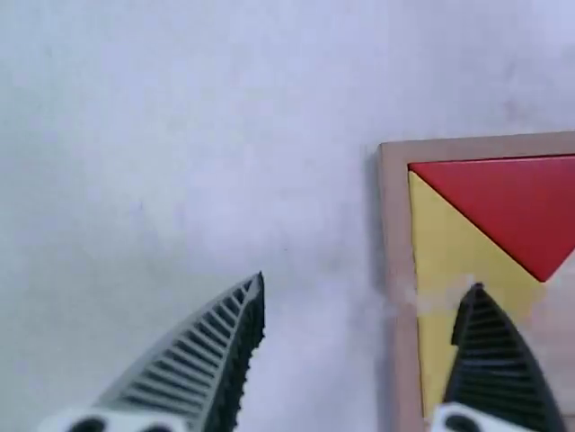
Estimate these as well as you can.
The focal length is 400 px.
As far as I can tell, pixel (214, 186) is 170 mm from the camera.
Pixel (59, 206) lies at roughly 173 mm from the camera.
Pixel (531, 310) is at a depth of 155 mm.
Pixel (453, 39) appears at a camera distance of 171 mm.
A straight line from pixel (471, 53) to pixel (531, 310) would be 106 mm long.
Looking through the camera, pixel (92, 391) is about 163 mm away.
In this image, the depth of pixel (471, 53) is roughly 170 mm.
